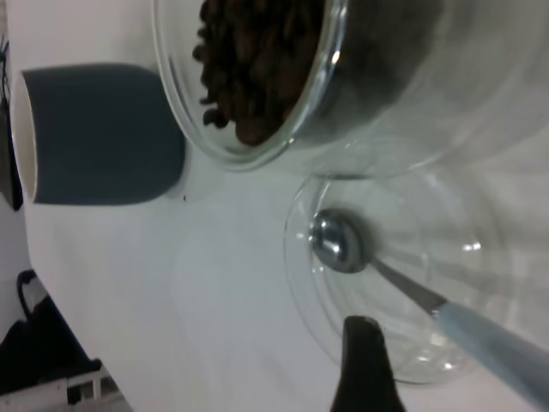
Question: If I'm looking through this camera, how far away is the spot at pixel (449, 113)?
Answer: 169 mm from the camera.

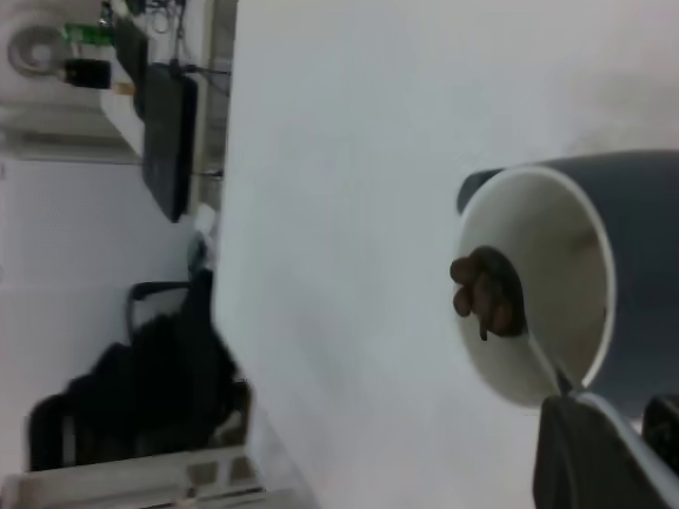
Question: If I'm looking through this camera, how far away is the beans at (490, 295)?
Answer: 246 mm from the camera.

